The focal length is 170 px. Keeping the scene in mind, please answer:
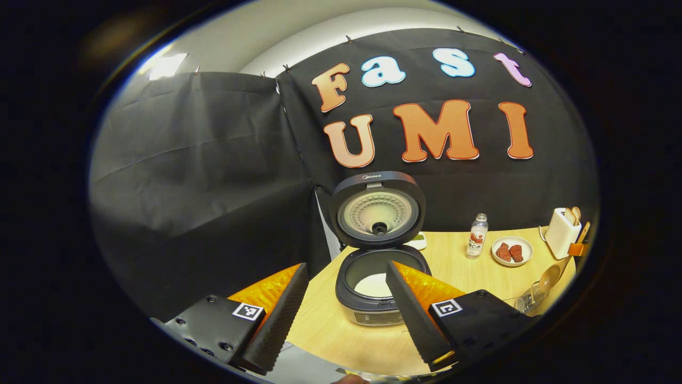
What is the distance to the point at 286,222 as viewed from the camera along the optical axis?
101.9cm

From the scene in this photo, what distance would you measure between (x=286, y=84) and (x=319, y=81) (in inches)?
13.54

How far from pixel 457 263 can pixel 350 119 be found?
938 mm

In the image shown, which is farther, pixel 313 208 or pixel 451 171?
pixel 313 208

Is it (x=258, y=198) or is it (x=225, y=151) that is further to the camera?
(x=258, y=198)

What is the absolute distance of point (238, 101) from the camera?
29.63 inches

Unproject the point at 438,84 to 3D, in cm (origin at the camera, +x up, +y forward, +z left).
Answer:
(54.9, 50.0, -41.9)

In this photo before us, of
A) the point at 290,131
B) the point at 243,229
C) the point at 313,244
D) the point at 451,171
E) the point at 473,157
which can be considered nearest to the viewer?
the point at 473,157

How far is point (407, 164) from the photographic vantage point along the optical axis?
0.751m

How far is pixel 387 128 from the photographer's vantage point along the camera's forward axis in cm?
74.6

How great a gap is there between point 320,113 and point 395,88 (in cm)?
52.1

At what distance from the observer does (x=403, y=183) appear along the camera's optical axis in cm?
32.2

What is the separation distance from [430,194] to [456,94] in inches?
21.43

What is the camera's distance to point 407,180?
1.056 ft

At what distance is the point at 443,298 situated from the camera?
0.233 ft

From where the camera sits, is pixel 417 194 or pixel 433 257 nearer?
pixel 417 194

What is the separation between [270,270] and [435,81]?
1.423m

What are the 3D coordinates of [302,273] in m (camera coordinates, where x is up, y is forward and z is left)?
(-0.074, 0.126, 0.033)

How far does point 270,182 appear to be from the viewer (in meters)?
0.931

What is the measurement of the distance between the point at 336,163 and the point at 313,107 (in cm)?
47.0

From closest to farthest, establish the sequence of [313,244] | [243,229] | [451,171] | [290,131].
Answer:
[451,171] → [243,229] → [290,131] → [313,244]

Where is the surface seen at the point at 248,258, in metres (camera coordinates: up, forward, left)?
(-0.384, 0.755, 0.509)

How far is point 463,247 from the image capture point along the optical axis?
563 mm
